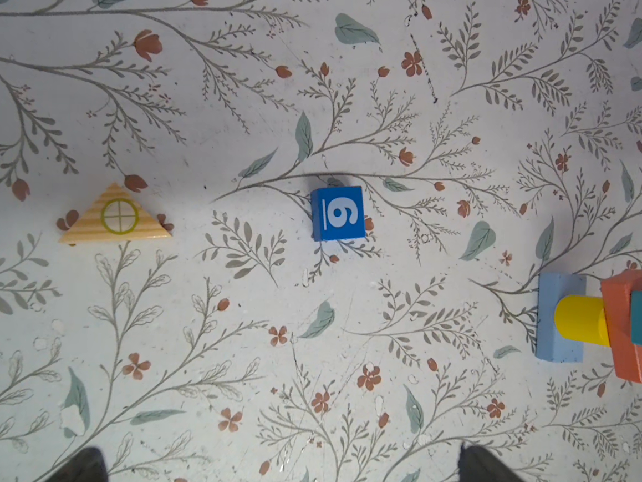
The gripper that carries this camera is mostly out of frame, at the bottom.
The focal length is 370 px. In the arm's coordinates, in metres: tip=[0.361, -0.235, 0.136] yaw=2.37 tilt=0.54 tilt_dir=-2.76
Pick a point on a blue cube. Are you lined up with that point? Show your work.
Blue cube: pixel (338, 218)
Going straight down, the gripper lands at: (231, 351)
Gap right in the image ~ 0.063 m
Gap up in the image ~ 0.074 m
Image right, in the arm's axes = (cos(yaw), sin(yaw)) = (cos(2.37), sin(2.37)) = (-0.717, 0.697)
Image up, in the arm's axes = (-sin(yaw), cos(yaw)) = (-0.697, -0.717)
Move = gap right * image right + gap up * image up = 0.063 * (-0.717, 0.697) + 0.074 * (-0.697, -0.717) = (-0.097, -0.009) m
Goal = tip + move = (0.361, -0.235) + (-0.097, -0.009) = (0.264, -0.244) m
Length of the move = sqrt((-0.097)**2 + (-0.009)**2) = 0.097 m
Lined up (within 0.02 m)? 0.097 >= 0.02, so no
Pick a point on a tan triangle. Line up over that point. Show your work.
Tan triangle: pixel (91, 229)
Going straight down, the gripper lands at: (231, 351)
Gap right in the image ~ -0.073 m
Gap up in the image ~ 0.065 m
Image right, in the arm's axes = (cos(yaw), sin(yaw)) = (cos(2.37), sin(2.37)) = (-0.717, 0.697)
Image up, in the arm's axes = (-sin(yaw), cos(yaw)) = (-0.697, -0.717)
Move = gap right * image right + gap up * image up = -0.073 * (-0.717, 0.697) + 0.065 * (-0.697, -0.717) = (0.007, -0.097) m
Goal = tip + move = (0.361, -0.235) + (0.007, -0.097) = (0.368, -0.332) m
Length of the move = sqrt(0.007**2 + (-0.097)**2) = 0.097 m
Lined up to begin with (within 0.02 m)? 0.097 >= 0.02, so no
